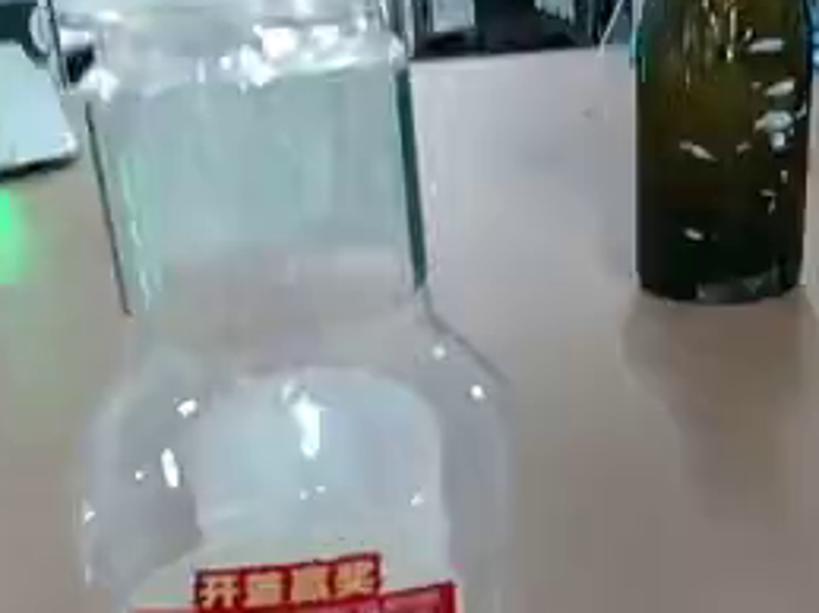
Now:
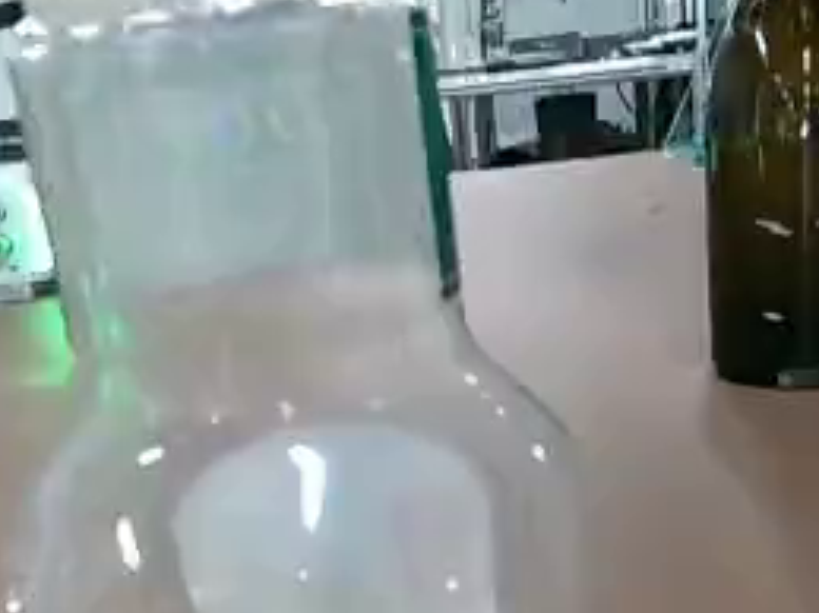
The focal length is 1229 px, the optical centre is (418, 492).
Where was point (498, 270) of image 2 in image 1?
[435, 172]
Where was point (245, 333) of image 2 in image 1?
[271, 317]
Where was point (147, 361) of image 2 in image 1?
[197, 337]
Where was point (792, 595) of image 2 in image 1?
[697, 497]
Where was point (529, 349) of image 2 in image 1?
[465, 256]
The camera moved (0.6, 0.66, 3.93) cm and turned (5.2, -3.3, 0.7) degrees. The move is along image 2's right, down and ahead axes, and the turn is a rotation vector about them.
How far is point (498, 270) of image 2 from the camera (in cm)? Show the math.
In image 1: (435, 172)
Lens distortion: small
Without the rotation = (435, 172) rotated by (-5.2, 3.3, -0.7) degrees = (502, 287)
Disparity in y = 287 - 270 = 17 px
Pixels from centre = 287 - 492 = -205 px
Depth = (focal length * move down - pixels from centre * move ahead) / disparity = (1229 * 0.66 - (-205) * 3.93) / 17 = (811.14 - (-805.65)) / 17 = 1616.79 / 17 = 95.1 cm
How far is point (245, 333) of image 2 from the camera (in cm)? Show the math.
In image 1: (271, 317)
Lens distortion: small
Without the rotation = (271, 317) rotated by (-5.2, 3.3, -0.7) degrees = (342, 432)
Disparity in y = 432 - 333 = 99 px
Pixels from centre = 432 - 492 = -60 px
Depth = (focal length * move down - pixels from centre * move ahead) / disparity = (1229 * 0.66 - (-60) * 3.93) / 99 = (811.14 - (-235.8)) / 99 = 1046.94 / 99 = 10.6 cm
